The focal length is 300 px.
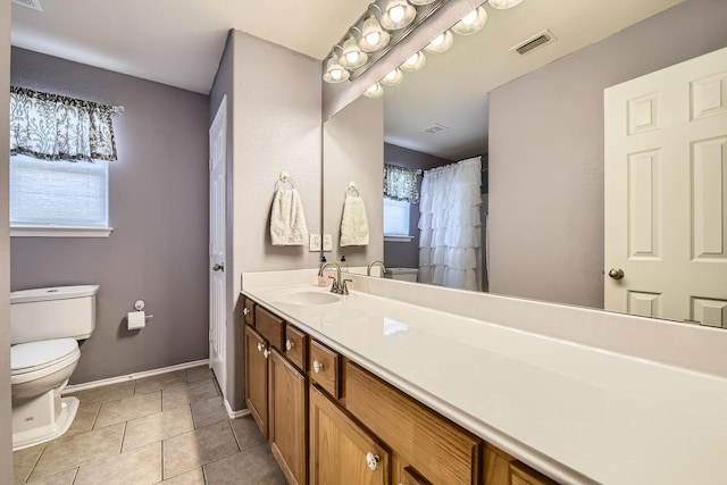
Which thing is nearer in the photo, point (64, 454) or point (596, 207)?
point (596, 207)

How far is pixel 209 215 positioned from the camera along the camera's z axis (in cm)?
261

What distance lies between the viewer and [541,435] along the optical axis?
0.41 m

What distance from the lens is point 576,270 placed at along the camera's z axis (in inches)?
33.3

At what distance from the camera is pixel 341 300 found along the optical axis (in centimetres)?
153

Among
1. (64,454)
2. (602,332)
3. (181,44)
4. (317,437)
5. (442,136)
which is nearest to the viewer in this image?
(602,332)

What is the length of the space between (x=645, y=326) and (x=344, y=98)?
5.82 ft

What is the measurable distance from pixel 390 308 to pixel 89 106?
2536 mm

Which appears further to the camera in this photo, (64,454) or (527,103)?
(64,454)

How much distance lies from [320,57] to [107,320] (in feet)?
8.08

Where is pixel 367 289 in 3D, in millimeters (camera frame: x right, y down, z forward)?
(22, 257, 1661)

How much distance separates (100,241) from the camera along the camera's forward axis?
7.27ft

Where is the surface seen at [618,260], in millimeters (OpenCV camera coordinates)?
(655, 47, 774)

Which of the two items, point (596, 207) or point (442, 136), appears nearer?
point (596, 207)

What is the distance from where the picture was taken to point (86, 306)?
2018 millimetres

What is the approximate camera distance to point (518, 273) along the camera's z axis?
98 centimetres

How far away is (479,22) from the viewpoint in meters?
1.12

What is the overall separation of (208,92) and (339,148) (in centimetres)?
148

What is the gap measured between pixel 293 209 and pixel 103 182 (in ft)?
5.05

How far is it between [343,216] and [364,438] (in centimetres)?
138

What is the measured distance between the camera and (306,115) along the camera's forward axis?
80.1 inches

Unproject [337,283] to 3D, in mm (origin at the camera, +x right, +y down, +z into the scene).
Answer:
(-146, 233, 1721)

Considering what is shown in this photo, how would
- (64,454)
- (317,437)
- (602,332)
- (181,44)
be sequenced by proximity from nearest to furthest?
1. (602,332)
2. (317,437)
3. (64,454)
4. (181,44)
